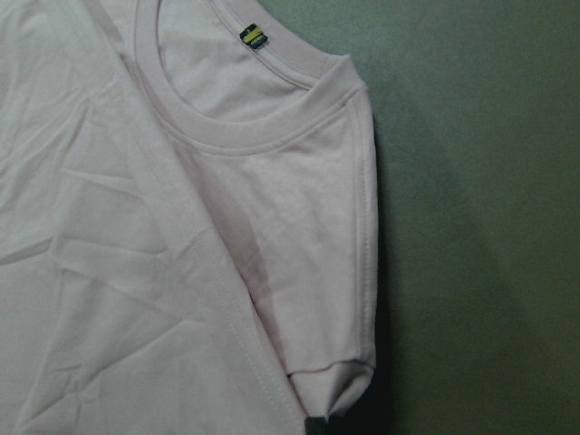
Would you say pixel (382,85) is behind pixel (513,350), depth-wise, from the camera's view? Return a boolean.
true
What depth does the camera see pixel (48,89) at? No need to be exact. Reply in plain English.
Pixel (48,89) appears at a camera distance of 29 centimetres.
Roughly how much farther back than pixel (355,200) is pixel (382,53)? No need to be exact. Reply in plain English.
Depth-wise, pixel (382,53) exceeds pixel (355,200) by 3 centimetres.
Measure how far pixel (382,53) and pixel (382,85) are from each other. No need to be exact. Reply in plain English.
The Euclidean distance from pixel (382,53) to pixel (382,85) measures 2 centimetres.
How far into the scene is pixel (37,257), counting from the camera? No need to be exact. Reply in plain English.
Along the camera's viewing axis, pixel (37,257) is 26 centimetres out.
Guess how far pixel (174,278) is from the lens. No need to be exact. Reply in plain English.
Seen from the camera, pixel (174,278) lies at a depth of 23 centimetres.
